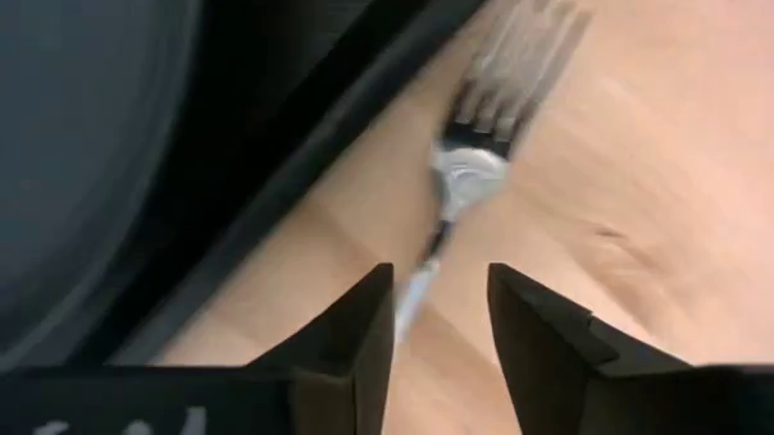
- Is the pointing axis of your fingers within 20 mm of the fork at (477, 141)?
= no
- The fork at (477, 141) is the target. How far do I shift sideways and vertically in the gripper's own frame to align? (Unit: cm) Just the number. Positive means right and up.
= 0.8, 3.4
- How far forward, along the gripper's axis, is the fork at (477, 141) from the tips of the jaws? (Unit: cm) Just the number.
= 1.1
